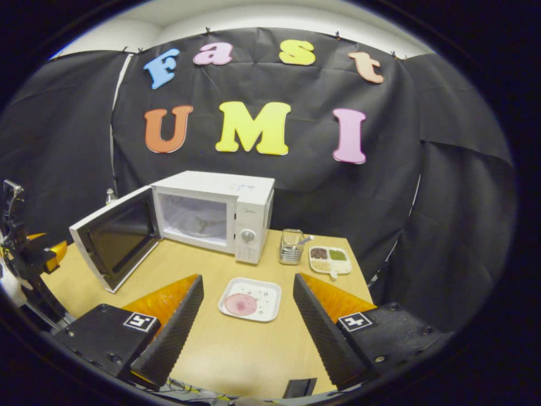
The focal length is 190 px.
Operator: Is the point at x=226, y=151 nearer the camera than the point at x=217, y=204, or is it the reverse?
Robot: point at x=217, y=204
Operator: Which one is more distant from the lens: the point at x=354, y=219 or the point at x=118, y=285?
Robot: point at x=354, y=219
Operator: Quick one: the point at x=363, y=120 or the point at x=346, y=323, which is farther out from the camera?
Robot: point at x=363, y=120
